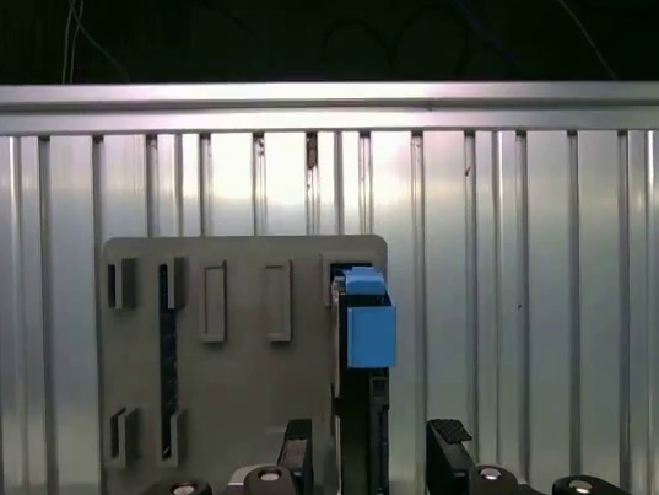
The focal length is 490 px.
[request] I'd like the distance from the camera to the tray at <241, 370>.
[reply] 14.0 inches
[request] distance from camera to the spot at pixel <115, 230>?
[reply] 14.5 inches
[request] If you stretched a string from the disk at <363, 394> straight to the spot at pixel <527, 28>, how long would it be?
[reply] 49.2 inches
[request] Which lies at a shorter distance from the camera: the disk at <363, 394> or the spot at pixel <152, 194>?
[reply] The disk at <363, 394>
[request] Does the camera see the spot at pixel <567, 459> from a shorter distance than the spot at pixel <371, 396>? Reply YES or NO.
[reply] NO
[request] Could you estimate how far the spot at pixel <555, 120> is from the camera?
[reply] 14.4 inches
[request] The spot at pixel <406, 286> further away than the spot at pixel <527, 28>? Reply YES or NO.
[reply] NO
